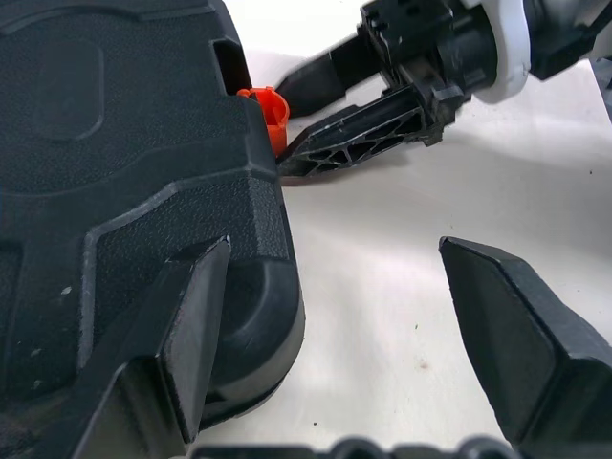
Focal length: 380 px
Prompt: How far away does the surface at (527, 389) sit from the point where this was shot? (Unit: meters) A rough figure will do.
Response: 0.07 m

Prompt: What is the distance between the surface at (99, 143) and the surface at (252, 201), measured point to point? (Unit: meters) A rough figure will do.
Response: 0.06 m

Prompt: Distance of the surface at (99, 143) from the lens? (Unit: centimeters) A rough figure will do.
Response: 13 cm

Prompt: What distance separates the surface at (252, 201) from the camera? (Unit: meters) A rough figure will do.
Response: 0.12 m

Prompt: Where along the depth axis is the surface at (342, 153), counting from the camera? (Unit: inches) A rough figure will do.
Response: 7 in

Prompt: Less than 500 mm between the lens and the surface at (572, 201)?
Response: Yes

